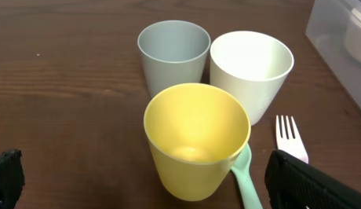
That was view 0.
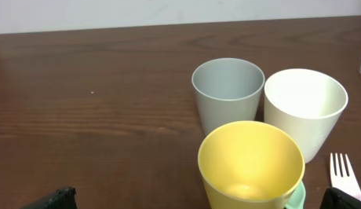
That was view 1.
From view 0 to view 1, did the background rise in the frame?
no
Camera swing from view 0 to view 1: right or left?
left
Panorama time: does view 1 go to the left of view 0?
yes
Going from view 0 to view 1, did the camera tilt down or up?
up
